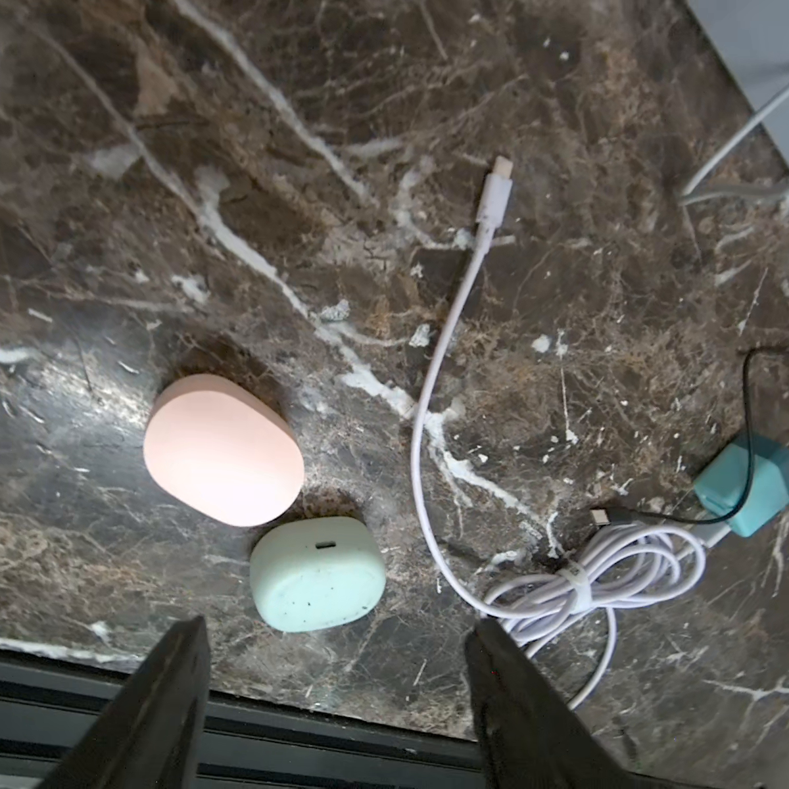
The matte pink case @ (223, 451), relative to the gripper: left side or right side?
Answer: Left
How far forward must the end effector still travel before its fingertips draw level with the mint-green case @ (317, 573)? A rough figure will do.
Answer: 7 cm
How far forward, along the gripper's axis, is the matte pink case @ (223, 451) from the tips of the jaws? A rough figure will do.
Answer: 6 cm
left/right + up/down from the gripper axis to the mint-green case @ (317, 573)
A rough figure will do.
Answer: Left 1 cm; down 5 cm
